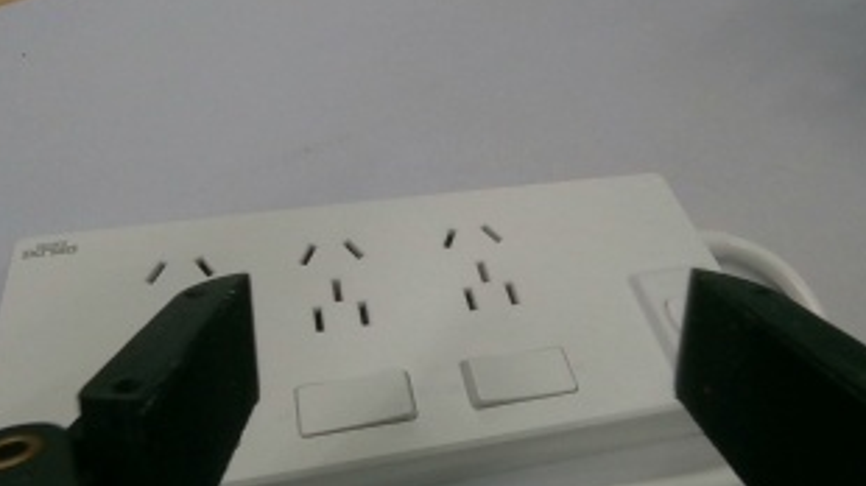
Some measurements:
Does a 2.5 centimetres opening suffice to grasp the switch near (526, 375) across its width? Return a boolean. True
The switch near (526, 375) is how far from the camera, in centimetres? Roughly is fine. Approximately 16 centimetres
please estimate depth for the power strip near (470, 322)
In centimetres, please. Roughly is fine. Approximately 17 centimetres
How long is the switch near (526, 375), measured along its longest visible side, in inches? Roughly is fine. Approximately 1 inch
